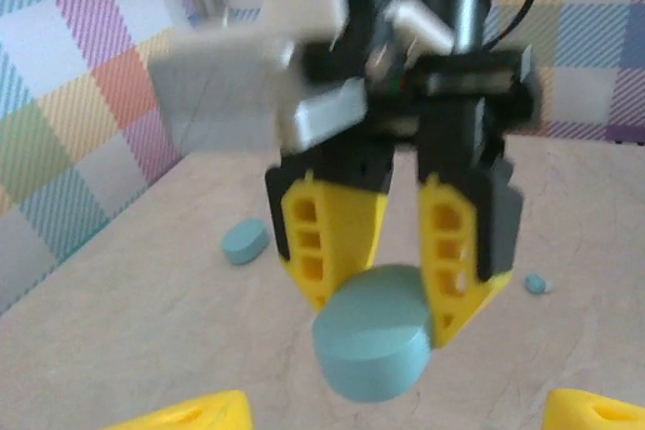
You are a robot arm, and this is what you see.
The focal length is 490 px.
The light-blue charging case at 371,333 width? 4.0 cm
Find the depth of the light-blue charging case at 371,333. 16.8 cm
